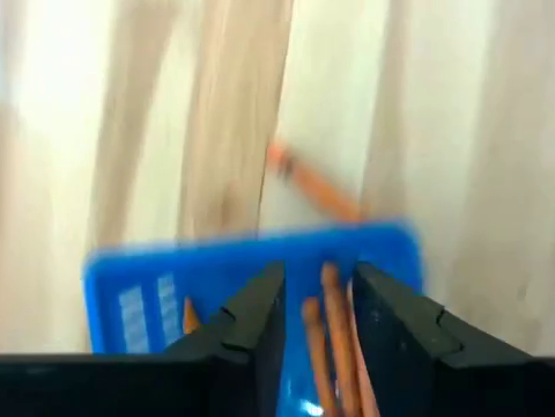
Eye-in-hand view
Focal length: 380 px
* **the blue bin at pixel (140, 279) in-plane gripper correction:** left by 0.068 metres, then down by 0.020 metres
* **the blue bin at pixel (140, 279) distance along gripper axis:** 0.033 metres
